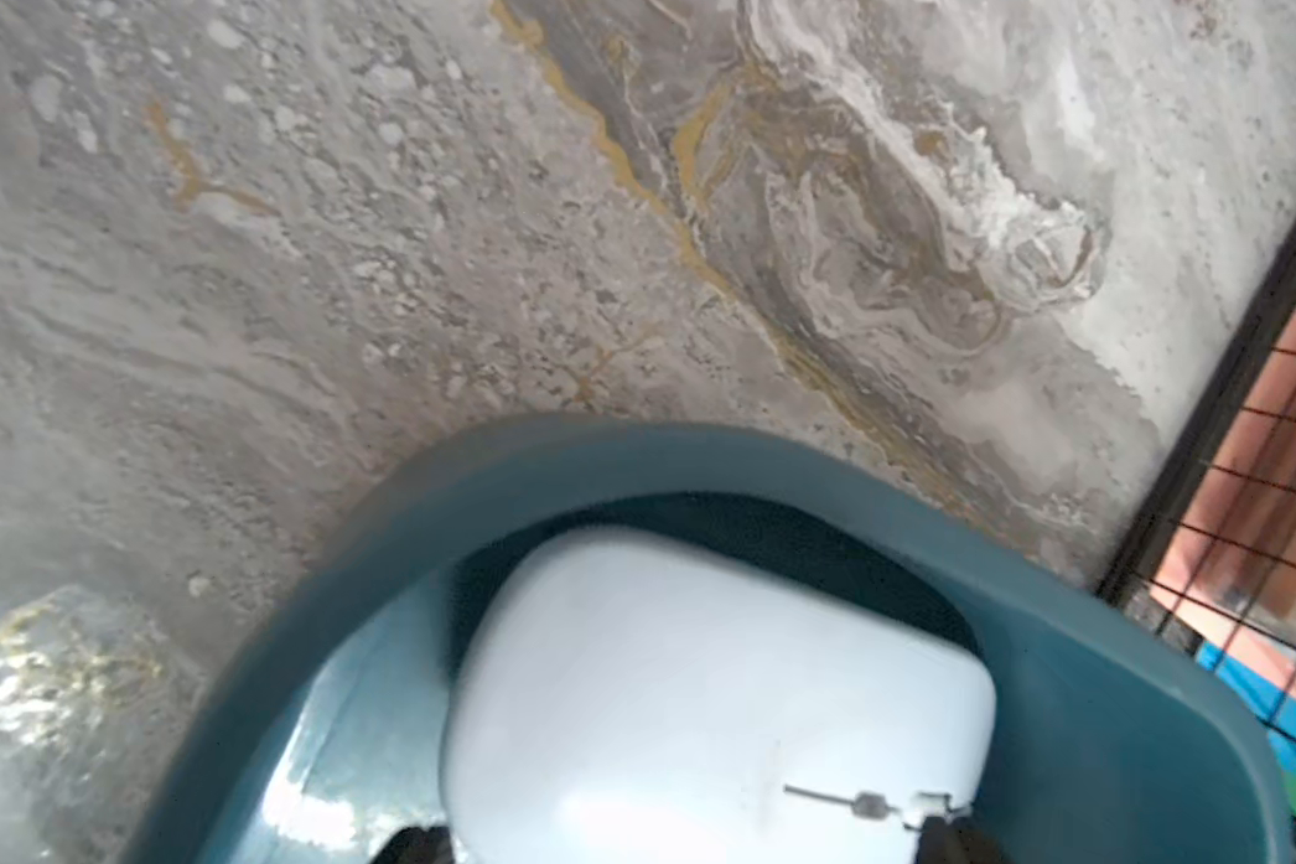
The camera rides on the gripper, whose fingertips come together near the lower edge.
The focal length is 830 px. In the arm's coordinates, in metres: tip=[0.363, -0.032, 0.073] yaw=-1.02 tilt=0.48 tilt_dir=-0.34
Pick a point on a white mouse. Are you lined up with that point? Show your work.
White mouse: pixel (714, 751)
Going straight down, the gripper lands at: (597, 687)
Error right in the image: about 0.018 m
Error up in the image: about -0.012 m
Image right, in the arm's axes = (cos(yaw), sin(yaw)) = (cos(-1.02), sin(-1.02)) = (0.523, -0.852)
Image up, in the arm's axes = (-sin(yaw), cos(yaw)) = (0.852, 0.523)
Move = error right * image right + error up * image up = 0.018 * (0.523, -0.852) + (-0.012) * (0.852, 0.523) = (-0.001, -0.022) m
Goal = tip + move = (0.363, -0.032) + (-0.001, -0.022) = (0.362, -0.054) m
Distance to move = sqrt((-0.001)^2 + (-0.022)^2) = 0.022 m
Lined up (within 0.02 m)? 0.022 >= 0.02, so no
